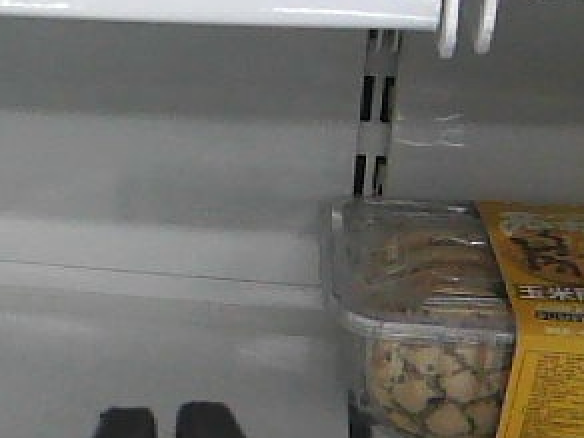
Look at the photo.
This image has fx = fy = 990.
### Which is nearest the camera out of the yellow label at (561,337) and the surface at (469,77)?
the yellow label at (561,337)

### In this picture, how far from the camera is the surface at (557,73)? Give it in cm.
57.7 cm

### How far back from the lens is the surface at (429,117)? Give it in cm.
59.2 cm

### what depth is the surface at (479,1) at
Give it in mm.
215 mm

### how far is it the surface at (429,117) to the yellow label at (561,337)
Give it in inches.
7.0 in

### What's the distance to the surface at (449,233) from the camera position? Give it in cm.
55.5 cm

